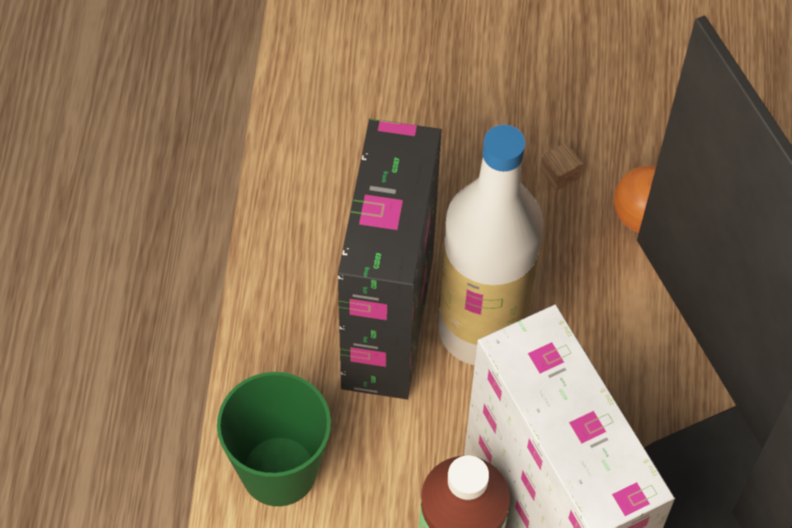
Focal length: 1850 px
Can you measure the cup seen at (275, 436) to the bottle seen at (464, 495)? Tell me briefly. Close to 0.23 m.
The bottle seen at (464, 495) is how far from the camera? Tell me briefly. Depth: 1.38 m.
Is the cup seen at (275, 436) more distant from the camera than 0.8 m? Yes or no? yes
